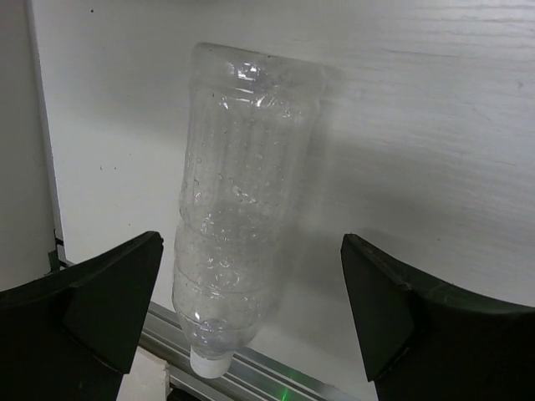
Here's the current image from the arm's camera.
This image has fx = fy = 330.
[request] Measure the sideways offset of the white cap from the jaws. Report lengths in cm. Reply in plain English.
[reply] Relative to the jaws, the side-to-side position of the white cap is 3.0 cm to the left.
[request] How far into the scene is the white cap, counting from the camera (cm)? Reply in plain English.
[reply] The camera is separated from the white cap by 21.2 cm.
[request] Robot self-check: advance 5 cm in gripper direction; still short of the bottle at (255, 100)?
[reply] yep
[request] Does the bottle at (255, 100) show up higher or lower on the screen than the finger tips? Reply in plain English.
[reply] The bottle at (255, 100) is higher in the image.
